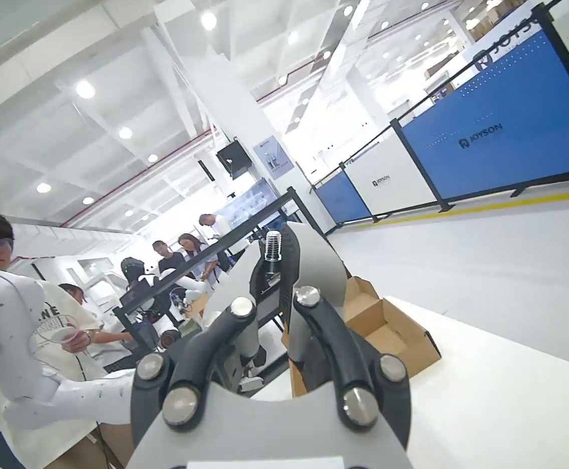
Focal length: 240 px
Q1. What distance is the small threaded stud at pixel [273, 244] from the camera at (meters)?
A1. Approx. 0.13m

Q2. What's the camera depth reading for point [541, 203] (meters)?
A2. Approx. 1.34m

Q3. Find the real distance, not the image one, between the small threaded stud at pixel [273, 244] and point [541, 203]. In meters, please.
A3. Approx. 1.98m

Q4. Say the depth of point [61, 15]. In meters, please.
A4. Approx. 1.50m

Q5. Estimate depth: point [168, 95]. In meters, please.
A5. Approx. 3.02m

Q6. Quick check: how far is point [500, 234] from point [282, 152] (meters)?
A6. Approx. 2.58m

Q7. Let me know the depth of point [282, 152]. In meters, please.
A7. Approx. 3.29m

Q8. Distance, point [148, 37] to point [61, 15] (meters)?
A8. Approx. 0.79m

